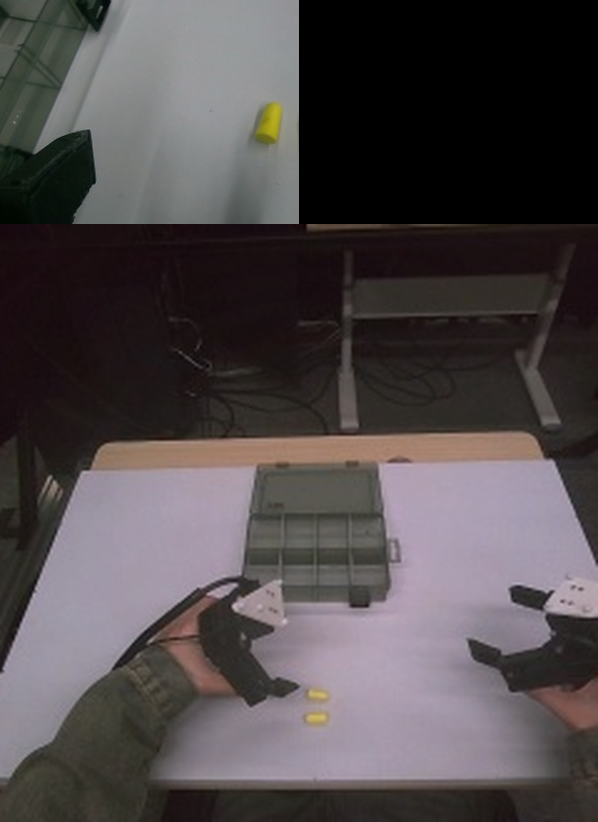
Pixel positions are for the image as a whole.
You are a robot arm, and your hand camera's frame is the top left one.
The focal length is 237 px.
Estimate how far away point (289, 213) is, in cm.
13.2
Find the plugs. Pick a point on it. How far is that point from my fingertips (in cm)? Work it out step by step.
Where the fingertips would meet: pixel (204, 139), depth ≈ 11.4 cm
Plugs: pixel (269, 123), depth ≈ 13.7 cm
Ahead = object depth - fingertip depth = 13.7 - 11.4 = 2.3 cm
Right of the fingertips ≈ 3.9 cm
Down from the fingertips ≈ -0.8 cm
Total distance = √(ahead² + right² + down²) = √(2.3² + 3.9² + (-0.8)²) = 4.6 cm
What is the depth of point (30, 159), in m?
0.07
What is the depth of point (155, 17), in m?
0.18
